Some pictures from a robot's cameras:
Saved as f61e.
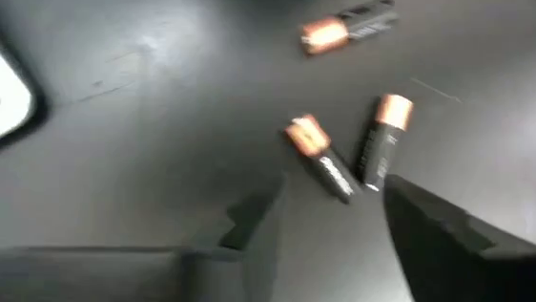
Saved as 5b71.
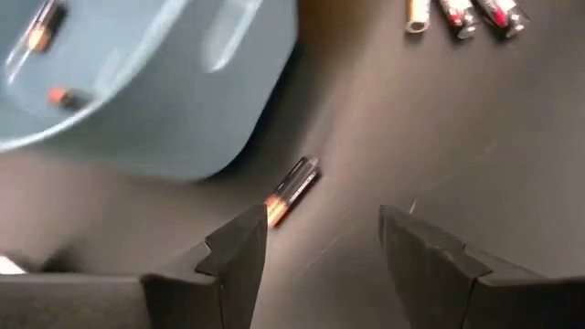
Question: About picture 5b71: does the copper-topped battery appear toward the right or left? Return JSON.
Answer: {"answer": "left"}

